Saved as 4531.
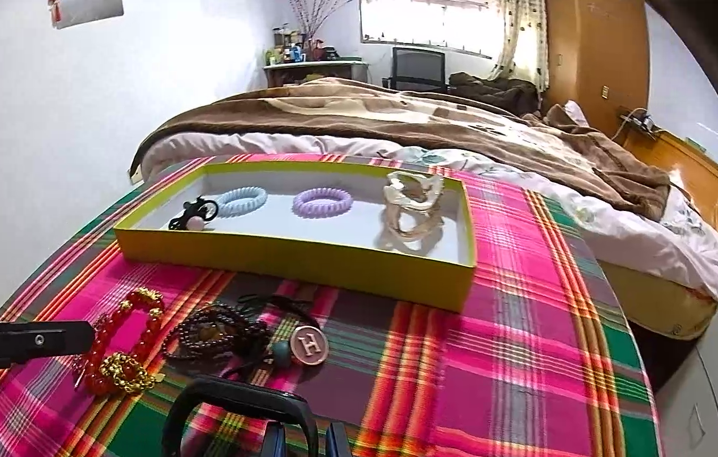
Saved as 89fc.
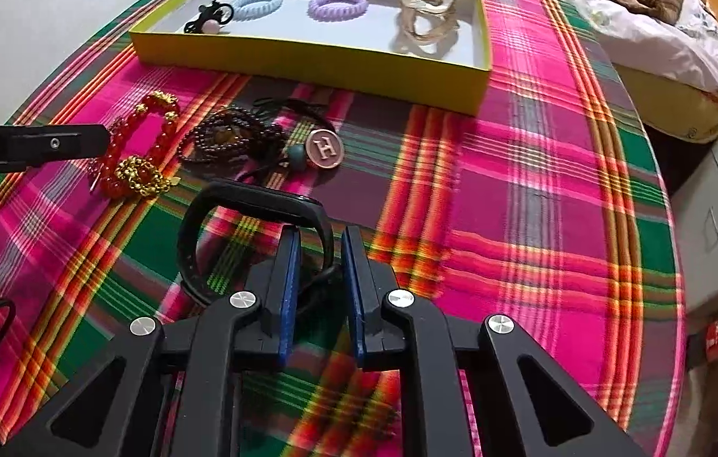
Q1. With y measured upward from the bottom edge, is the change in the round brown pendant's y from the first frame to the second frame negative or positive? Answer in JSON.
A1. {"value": "positive"}

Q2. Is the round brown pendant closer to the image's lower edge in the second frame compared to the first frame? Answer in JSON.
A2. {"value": "no"}

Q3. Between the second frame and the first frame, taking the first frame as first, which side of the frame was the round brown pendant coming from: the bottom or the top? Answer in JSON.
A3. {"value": "the bottom"}

